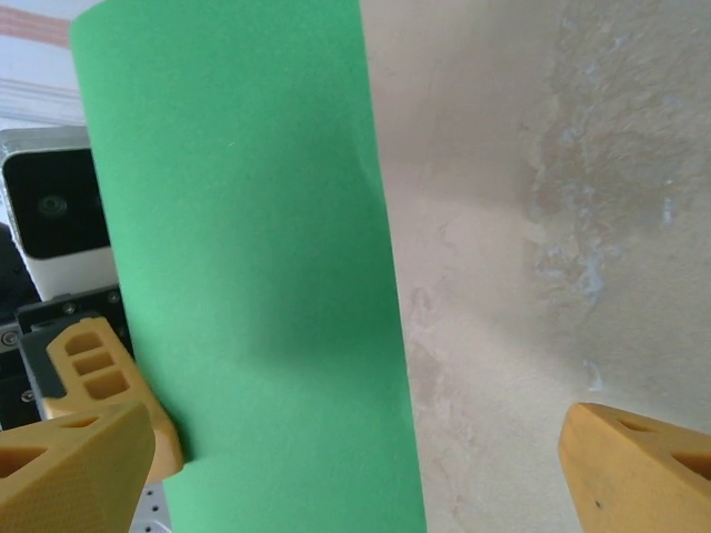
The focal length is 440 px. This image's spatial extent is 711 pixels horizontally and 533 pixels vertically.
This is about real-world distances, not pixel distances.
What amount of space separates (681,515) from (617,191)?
6.39 inches

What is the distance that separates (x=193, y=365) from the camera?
11.6 centimetres

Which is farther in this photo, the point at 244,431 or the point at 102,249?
the point at 102,249

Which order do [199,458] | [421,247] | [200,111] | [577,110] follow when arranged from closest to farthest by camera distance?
[200,111] < [199,458] < [577,110] < [421,247]

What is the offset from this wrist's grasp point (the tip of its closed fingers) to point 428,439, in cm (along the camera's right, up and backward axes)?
(5.5, -9.5, -22.7)

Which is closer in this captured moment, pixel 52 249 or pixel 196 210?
pixel 196 210

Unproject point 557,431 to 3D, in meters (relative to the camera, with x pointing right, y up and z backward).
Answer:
(0.101, -0.083, -0.216)

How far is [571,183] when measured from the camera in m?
0.213

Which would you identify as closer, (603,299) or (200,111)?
(200,111)

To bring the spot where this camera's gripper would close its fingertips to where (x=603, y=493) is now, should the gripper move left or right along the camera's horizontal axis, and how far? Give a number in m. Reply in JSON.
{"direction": "right", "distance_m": 0.045}

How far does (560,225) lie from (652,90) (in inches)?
2.71

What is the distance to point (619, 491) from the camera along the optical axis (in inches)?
2.94

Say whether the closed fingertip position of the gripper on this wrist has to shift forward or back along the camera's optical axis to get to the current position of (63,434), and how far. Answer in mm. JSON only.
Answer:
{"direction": "back", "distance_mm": 19}

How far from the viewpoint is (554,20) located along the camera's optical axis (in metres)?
0.225

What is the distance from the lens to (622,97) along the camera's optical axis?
0.623 feet

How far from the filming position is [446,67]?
0.317 metres

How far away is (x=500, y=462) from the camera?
0.251 metres

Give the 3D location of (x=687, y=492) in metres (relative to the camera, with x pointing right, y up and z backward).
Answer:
(0.046, -0.032, -0.060)

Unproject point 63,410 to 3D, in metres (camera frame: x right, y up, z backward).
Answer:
(-0.080, -0.040, -0.120)

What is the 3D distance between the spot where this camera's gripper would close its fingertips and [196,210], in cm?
6.1

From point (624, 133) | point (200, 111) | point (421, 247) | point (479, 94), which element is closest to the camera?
point (200, 111)

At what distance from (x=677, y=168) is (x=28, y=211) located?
240 millimetres

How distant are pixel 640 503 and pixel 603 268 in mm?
147

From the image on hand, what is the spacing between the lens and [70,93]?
0.593 metres

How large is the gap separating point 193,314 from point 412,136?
0.939 ft

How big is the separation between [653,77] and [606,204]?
54 millimetres

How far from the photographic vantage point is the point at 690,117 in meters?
0.165
